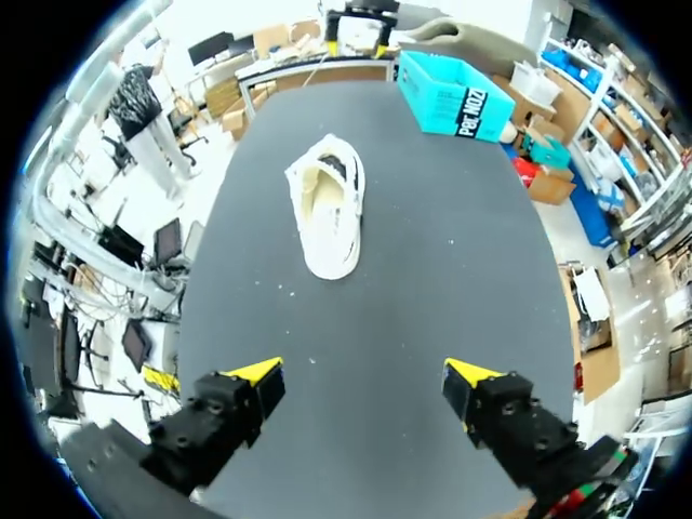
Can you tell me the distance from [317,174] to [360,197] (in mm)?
75

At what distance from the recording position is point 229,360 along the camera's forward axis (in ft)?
0.899

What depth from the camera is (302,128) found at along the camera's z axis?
0.466 meters

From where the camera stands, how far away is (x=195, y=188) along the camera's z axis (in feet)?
4.804

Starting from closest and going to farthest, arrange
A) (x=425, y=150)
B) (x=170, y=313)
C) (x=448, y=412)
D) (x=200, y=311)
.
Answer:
(x=448, y=412)
(x=200, y=311)
(x=425, y=150)
(x=170, y=313)

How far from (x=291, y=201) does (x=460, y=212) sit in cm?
29.7

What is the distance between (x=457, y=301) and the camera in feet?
0.990

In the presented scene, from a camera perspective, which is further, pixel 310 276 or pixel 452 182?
pixel 452 182

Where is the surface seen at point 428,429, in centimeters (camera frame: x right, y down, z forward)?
(8.9, 20.0, 23.8)

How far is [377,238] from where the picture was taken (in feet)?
1.116

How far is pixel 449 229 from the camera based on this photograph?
0.345m

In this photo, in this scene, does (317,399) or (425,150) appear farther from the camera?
(425,150)

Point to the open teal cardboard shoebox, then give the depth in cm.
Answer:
(454,98), 34.6 cm

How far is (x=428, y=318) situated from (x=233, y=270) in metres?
0.308

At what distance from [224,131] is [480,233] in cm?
219.0

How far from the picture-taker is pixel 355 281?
12.43 inches

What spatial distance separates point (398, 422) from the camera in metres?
0.244

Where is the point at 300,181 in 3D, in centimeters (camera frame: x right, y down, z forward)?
(-7.9, -12.4, 26.9)
